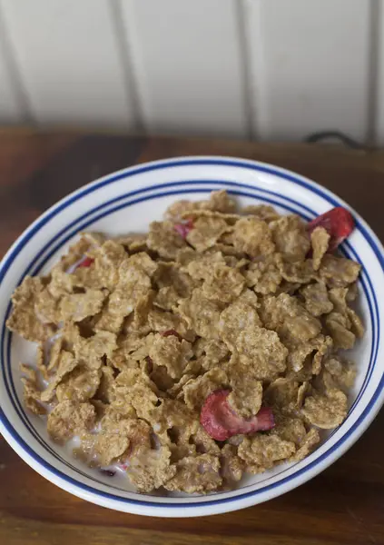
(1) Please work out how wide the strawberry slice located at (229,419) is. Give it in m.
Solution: 0.018 m
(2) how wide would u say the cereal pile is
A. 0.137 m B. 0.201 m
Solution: A. 0.137 m
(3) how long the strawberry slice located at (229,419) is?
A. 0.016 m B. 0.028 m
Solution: B. 0.028 m
